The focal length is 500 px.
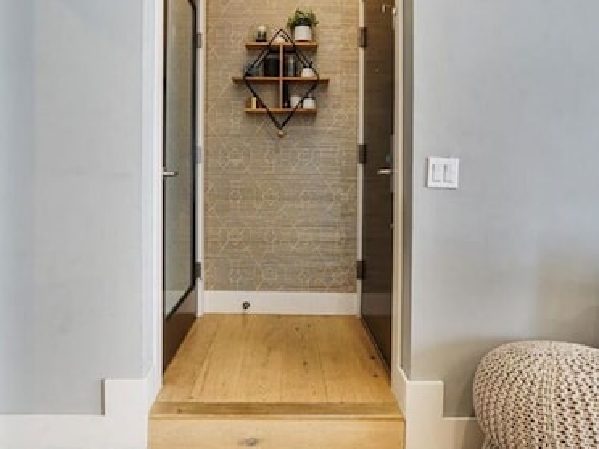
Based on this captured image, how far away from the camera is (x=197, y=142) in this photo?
10.3ft

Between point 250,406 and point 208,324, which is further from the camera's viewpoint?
point 208,324

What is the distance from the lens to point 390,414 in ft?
6.35

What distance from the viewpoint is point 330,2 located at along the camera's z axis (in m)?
3.21

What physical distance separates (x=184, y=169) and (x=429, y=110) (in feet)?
4.98

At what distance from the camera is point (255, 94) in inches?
127

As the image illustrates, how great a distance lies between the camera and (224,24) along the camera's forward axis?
3.22 meters

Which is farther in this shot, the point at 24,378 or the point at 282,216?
the point at 282,216

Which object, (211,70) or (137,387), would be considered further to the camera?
(211,70)

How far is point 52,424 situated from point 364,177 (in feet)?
6.82

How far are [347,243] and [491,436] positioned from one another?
5.98ft

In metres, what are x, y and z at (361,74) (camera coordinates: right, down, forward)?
(0.40, -0.96, 3.16)

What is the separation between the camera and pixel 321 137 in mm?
3245

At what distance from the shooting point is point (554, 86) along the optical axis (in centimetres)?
185

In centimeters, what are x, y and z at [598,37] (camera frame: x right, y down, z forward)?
(113, -71, 185)

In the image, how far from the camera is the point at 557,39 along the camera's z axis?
6.06ft

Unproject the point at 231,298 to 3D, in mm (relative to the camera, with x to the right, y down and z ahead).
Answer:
(-452, 489, 3333)

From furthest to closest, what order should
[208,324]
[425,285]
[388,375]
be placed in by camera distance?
[208,324]
[388,375]
[425,285]

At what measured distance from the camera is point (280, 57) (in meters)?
3.14

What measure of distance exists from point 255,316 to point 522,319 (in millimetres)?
1799

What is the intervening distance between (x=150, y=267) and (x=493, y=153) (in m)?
1.38

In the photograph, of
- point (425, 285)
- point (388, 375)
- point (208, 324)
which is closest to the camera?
point (425, 285)

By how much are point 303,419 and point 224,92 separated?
2.14m
